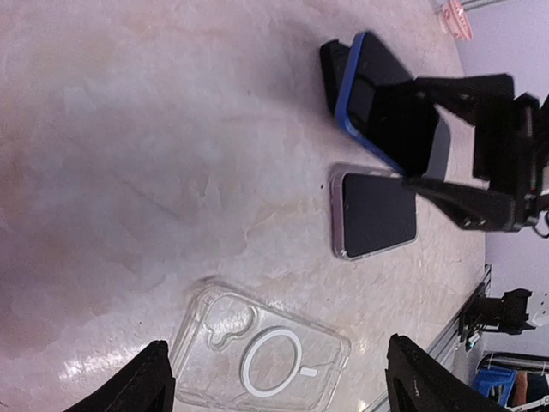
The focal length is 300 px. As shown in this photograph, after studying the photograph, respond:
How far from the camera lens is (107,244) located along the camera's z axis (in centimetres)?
13.7

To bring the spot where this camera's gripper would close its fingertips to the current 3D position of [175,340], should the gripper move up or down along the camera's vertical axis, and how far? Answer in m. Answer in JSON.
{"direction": "down", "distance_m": 0.026}

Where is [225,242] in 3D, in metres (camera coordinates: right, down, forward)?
(-0.030, 0.022, 0.181)

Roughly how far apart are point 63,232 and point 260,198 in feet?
0.400

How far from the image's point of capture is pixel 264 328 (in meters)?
0.196

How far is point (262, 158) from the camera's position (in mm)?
202

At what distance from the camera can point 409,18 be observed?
41.1 cm

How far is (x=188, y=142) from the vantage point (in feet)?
0.551

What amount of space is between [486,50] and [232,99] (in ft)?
2.695

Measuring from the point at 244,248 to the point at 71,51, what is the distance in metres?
0.158

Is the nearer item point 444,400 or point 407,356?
point 444,400

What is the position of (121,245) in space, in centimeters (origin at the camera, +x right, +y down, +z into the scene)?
(-7.9, 2.0, 14.1)

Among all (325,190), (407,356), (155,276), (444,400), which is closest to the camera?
(444,400)

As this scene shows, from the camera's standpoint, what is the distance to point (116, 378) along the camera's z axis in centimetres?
6.6

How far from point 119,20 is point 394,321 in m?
0.372

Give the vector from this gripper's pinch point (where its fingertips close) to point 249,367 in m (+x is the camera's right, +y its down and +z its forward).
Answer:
(-0.019, 0.059, 0.092)

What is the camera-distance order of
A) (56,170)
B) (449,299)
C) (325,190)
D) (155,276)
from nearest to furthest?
1. (56,170)
2. (155,276)
3. (325,190)
4. (449,299)

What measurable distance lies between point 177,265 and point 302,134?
133mm

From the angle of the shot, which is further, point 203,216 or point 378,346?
point 378,346

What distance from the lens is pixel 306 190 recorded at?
0.227 meters

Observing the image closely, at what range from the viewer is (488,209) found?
16.0cm

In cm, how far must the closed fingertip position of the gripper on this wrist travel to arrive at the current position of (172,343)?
9.0

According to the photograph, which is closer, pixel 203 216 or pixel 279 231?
pixel 203 216

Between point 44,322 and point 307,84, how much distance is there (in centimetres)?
24.3

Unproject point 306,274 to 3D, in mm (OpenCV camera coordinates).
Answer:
(23, 51, 223)

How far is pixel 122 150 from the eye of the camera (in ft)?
0.470

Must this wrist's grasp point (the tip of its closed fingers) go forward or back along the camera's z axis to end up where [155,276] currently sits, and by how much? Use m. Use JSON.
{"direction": "forward", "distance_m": 0.058}
